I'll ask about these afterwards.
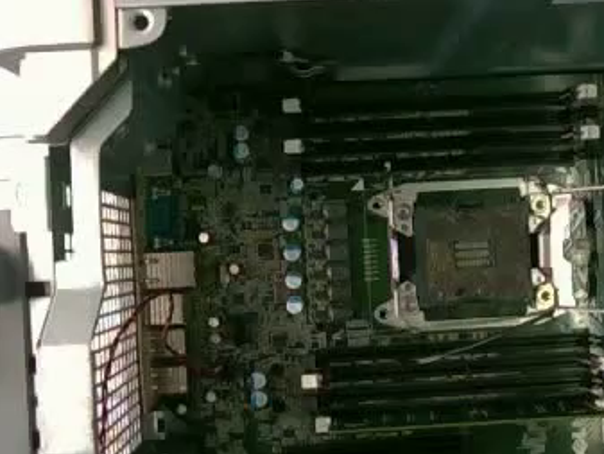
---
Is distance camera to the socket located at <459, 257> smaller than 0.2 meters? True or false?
False

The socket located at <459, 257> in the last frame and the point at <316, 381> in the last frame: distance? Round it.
They're about 0.10 meters apart.

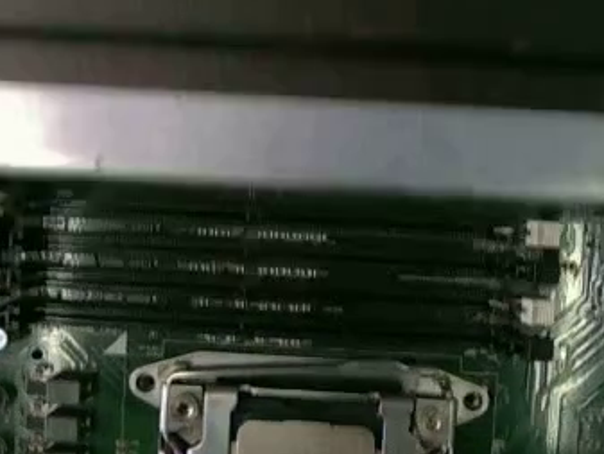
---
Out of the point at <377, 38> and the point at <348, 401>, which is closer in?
The point at <377, 38> sits closer.

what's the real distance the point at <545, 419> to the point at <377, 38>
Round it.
My estimate is 0.18 meters.

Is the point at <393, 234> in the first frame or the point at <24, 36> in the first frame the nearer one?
The point at <24, 36> in the first frame, by the look of it.

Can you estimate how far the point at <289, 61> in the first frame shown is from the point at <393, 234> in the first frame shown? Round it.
About 0.10 meters, straight-line.

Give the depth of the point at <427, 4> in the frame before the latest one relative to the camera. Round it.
Its depth is about 0.23 meters.

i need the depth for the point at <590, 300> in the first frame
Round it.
0.36 meters, roughly.

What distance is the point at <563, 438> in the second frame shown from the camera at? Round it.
Approximately 0.20 meters.

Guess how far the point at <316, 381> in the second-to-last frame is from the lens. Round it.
Looks like 0.34 meters.

